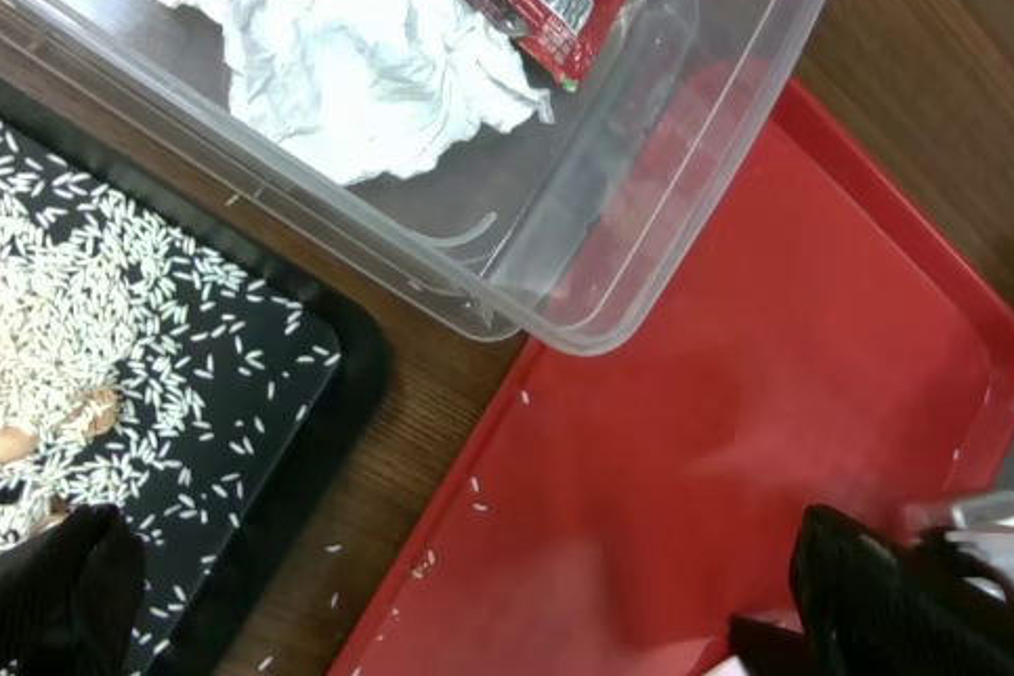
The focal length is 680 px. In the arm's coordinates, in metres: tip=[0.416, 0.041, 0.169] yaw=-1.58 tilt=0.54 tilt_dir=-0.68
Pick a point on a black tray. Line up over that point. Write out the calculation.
Black tray: at (313, 412)
Going straight down, the gripper lands at: (302, 367)
Error right in the image ≈ 0.004 m
Error up in the image ≈ -0.018 m
Image right, in the arm's axes = (cos(yaw), sin(yaw)) = (cos(-1.58), sin(-1.58)) = (-0.009, -1.000)
Image up, in the arm's axes = (-sin(yaw), cos(yaw)) = (1.000, -0.009)
Move = error right × image right + error up × image up = 0.004 × (-0.009, -1.000) + (-0.018) × (1.000, -0.009) = (-0.018, -0.004) m
New position = tip + move = (0.416, 0.041) + (-0.018, -0.004) = (0.398, 0.037) m
Length of the move = √((-0.018)² + (-0.004)²) = 0.018 m
Already lined up (within 0.02 m)? 0.018 < 0.02, so yes
